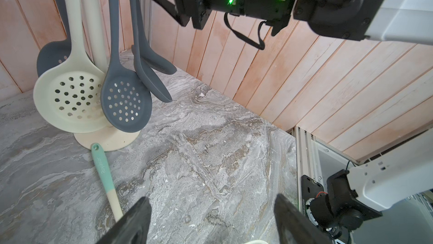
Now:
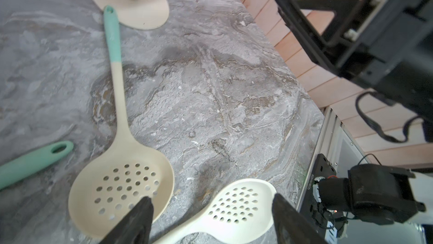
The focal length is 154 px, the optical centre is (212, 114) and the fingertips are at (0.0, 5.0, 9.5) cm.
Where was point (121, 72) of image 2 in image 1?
[116, 195]
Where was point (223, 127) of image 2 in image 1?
[212, 197]
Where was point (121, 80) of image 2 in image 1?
[117, 201]
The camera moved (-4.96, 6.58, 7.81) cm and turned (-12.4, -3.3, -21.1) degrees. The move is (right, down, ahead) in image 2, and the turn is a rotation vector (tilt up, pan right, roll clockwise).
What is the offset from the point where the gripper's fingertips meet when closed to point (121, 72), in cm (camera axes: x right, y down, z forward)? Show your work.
In image 1: (116, 195)
Lens distortion: small, but non-square pixels can throw off triangulation
Depth by eye ≈ 22.5 cm
Right of the camera ≈ -13.3 cm
Down from the camera ≈ -5.6 cm
Offset = (right, down, depth) - fingertips = (-13.3, -5.6, 22.5) - (0.0, 5.0, 9.5) = (-13.3, -10.6, 13.0) cm
Is that point where the fingertips would close? no
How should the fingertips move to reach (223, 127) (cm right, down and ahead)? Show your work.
In image 1: (212, 197)
Lens distortion: small, but non-square pixels can throw off triangulation
Depth by eye ≈ 30.0 cm
Right of the camera = (x - centre x) × depth / focal length = (223 - 212) × 30.0 / 154 = 2.1 cm
Down from the camera = (y - centre y) × depth / focal length = (127 - 114) × 30.0 / 154 = 2.5 cm
Offset = (right, down, depth) - fingertips = (2.1, 2.5, 30.0) - (0.0, 5.0, 9.5) = (2.1, -2.5, 20.5) cm
Is that point where the fingertips would close? no
